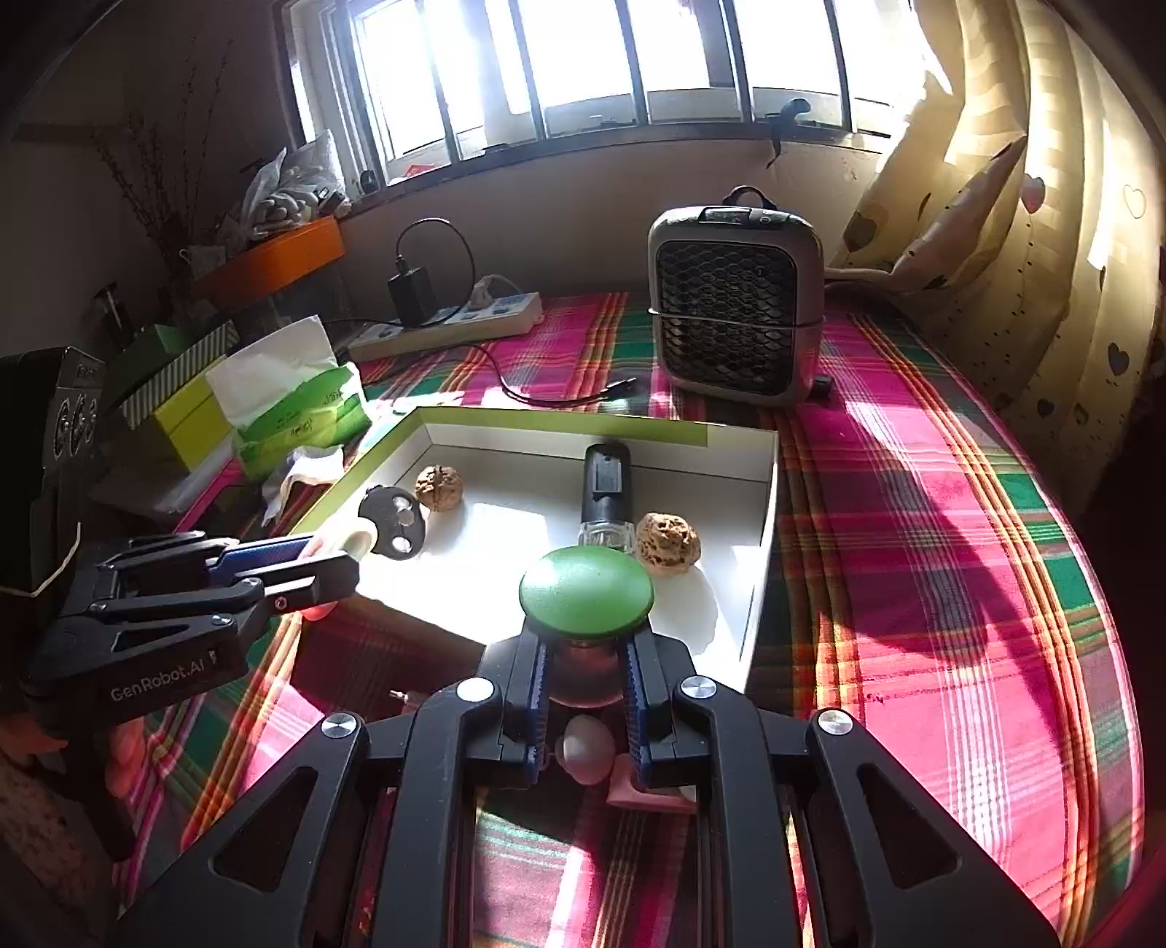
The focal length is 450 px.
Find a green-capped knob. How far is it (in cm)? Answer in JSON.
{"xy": [589, 593], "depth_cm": 10.3}
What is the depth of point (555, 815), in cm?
13.1
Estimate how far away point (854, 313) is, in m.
0.40
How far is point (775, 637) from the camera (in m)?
0.17
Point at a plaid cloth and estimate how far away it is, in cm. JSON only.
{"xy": [933, 600], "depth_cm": 15.8}
